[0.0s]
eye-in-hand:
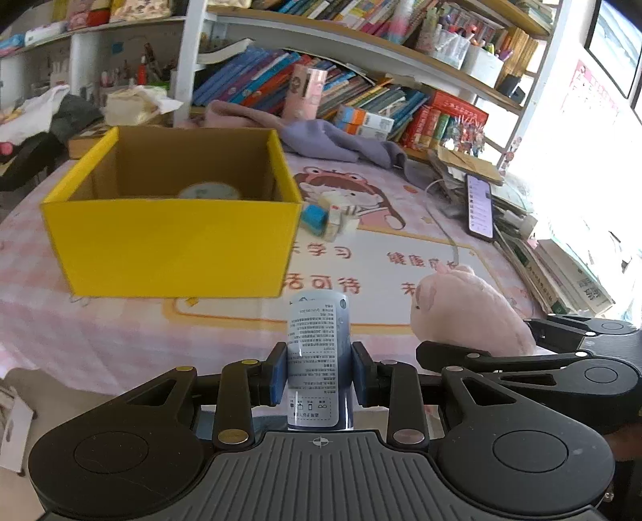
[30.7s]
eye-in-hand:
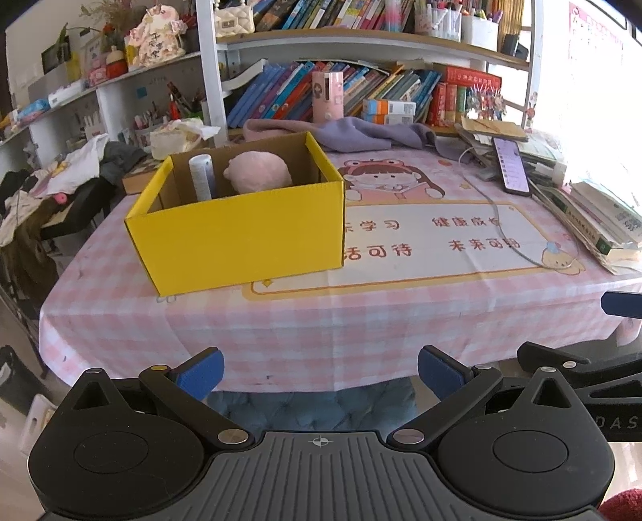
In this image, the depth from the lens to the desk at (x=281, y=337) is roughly thirty-five centimetres.
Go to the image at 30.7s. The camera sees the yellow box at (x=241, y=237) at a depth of thirty-one centimetres.
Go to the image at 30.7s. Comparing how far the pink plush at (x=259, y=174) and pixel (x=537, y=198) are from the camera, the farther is pixel (x=537, y=198).
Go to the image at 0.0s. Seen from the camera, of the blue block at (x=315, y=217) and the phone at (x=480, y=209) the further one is the phone.
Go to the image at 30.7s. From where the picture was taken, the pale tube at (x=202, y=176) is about thirty-eight centimetres away.
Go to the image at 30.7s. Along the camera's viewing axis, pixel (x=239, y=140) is seventy centimetres out.
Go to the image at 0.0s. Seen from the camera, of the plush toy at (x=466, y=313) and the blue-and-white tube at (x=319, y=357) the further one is the plush toy.
